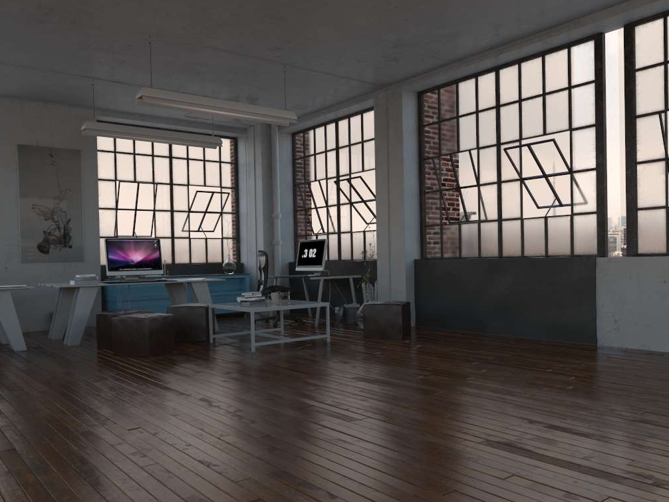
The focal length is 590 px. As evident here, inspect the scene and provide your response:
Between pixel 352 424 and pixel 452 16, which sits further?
pixel 452 16

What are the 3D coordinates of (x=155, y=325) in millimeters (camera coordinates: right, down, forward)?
(-1799, 748, 5893)

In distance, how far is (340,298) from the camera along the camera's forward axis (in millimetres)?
9204

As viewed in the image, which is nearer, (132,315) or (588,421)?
(588,421)

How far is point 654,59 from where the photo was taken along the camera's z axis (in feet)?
18.6

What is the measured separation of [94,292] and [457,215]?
4.60 meters

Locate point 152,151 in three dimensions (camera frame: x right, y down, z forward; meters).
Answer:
(-2.99, -1.64, 9.76)

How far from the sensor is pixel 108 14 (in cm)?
559

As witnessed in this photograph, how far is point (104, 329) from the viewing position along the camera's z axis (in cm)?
639

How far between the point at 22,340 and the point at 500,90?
241 inches

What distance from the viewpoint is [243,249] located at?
10.6 m

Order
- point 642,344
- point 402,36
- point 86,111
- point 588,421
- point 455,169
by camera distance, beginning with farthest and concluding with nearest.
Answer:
1. point 86,111
2. point 455,169
3. point 402,36
4. point 642,344
5. point 588,421

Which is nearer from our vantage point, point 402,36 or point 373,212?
point 402,36

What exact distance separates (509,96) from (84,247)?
6278mm

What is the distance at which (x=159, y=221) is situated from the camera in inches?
386

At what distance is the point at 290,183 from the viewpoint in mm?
10411

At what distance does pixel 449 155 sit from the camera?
7450mm

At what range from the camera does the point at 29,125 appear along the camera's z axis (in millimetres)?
8353

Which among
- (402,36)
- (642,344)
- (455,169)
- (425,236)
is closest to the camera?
(642,344)

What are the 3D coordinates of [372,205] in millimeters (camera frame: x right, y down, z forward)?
(579, -683, 8955)

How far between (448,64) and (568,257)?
2.77m

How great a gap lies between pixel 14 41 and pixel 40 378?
143 inches

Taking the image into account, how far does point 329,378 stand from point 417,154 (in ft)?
14.2
